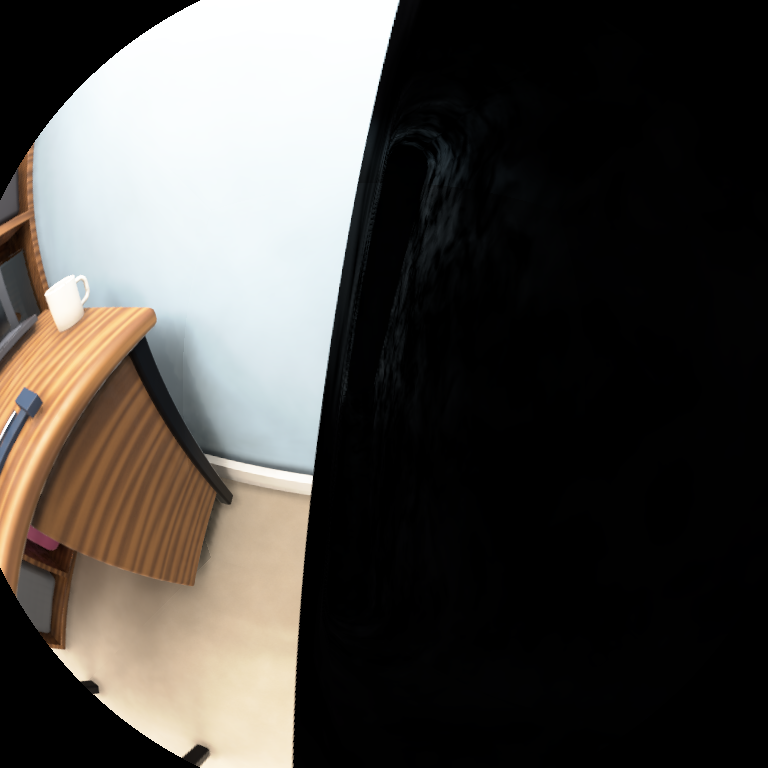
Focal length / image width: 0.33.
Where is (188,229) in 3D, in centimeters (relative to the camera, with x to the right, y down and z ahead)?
(-35.3, -27.9, 30.7)

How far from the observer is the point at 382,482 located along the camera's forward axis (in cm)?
30.8

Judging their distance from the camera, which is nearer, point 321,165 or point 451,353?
point 451,353

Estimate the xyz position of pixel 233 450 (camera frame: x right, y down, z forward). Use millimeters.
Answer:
(-542, 239, 793)

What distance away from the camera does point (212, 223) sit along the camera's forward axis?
1.018 feet

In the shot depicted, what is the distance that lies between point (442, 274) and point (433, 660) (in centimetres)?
23.8

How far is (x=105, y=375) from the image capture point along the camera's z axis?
21.5 cm

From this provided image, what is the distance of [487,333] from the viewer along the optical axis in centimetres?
10.9

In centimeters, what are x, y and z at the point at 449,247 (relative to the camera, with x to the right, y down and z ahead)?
(5.0, -10.3, 17.1)

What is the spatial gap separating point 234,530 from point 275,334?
0.750 m

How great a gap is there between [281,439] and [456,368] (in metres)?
0.711

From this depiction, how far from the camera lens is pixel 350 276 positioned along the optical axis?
30mm

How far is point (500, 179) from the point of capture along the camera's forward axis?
0.309 ft

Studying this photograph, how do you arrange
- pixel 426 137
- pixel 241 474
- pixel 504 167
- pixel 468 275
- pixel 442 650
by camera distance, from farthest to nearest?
pixel 241 474 > pixel 426 137 > pixel 468 275 > pixel 504 167 > pixel 442 650

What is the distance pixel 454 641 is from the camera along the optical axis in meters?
0.067

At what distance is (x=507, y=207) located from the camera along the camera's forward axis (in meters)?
0.091

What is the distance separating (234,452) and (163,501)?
1.338 ft

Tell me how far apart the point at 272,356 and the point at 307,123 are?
45.1 cm

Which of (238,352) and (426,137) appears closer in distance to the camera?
(426,137)

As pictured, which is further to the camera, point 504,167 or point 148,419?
point 148,419

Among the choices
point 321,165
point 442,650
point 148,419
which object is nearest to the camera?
point 442,650

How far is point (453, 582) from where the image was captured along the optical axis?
9.3 centimetres

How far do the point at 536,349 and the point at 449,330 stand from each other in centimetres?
8.7
